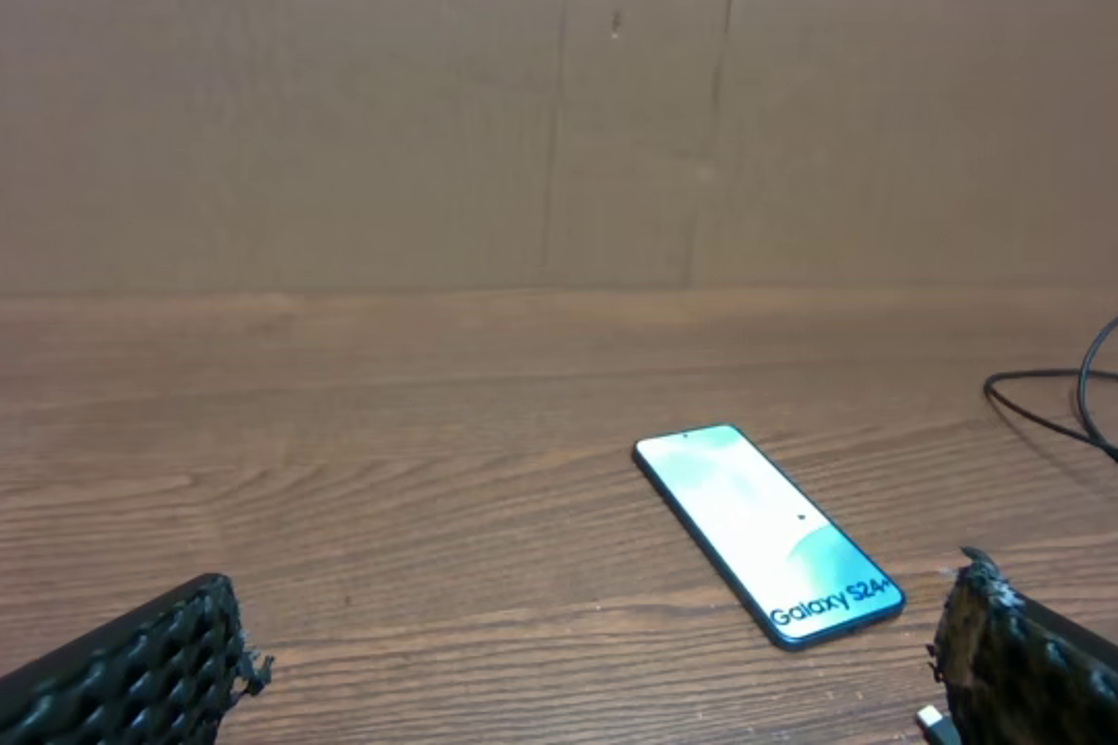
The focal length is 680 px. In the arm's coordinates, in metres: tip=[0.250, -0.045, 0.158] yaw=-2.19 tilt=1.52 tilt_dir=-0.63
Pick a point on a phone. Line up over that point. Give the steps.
Phone: at (814, 590)
Spot straight below the gripper: below the picture
Gap right in the picture ≈ 0.134 m
Gap up in the picture ≈ 0.163 m
Picture right, in the arm's axes = (cos(yaw), sin(yaw)) = (cos(-2.19), sin(-2.19)) = (-0.580, -0.814)
Picture up, in the arm's axes = (-sin(yaw), cos(yaw)) = (0.814, -0.580)
Move = gap right × picture right + gap up × picture up = 0.134 × (-0.580, -0.814) + 0.163 × (0.814, -0.580) = (0.055, -0.204) m
New position = tip + move = (0.250, -0.045) + (0.055, -0.204) = (0.305, -0.249) m
Distance to move = √(0.055² + (-0.204)²) = 0.211 m
Lined up to begin with (within 0.02 m)? 0.211 ≥ 0.02, so no
